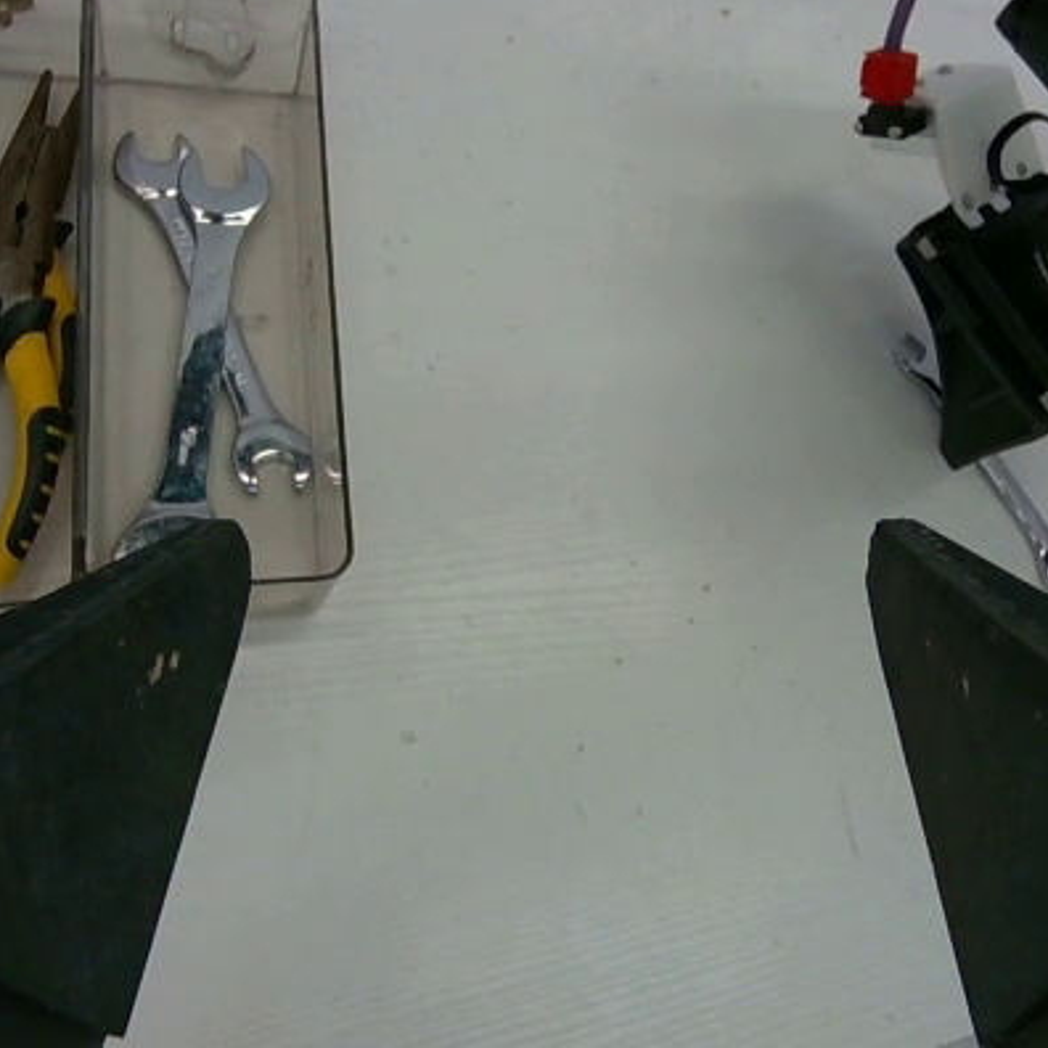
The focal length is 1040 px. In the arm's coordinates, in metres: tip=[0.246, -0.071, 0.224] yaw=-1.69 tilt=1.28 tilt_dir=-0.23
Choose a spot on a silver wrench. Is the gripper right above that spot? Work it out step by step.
Silver wrench: at (220, 213)
Going straight down, the gripper lands at: (342, 711)
Gap right in the picture ≈ -0.062 m
Gap up in the picture ≈ 0.183 m
Picture right, in the arm's axes = (cos(yaw), sin(yaw)) = (cos(-1.69), sin(-1.69)) = (-0.119, -0.993)
Picture up, in the arm's axes = (-sin(yaw), cos(yaw)) = (0.993, -0.119)
Move = gap right × picture right + gap up × picture up = -0.062 × (-0.119, -0.993) + 0.183 × (0.993, -0.119) = (0.189, 0.040) m
Goal = tip + move = (0.246, -0.071) + (0.189, 0.040) = (0.435, -0.031) m
Length of the move = √(0.189² + 0.040²) = 0.193 m
Lined up (within 0.02 m)? 0.193 ≥ 0.02, so no
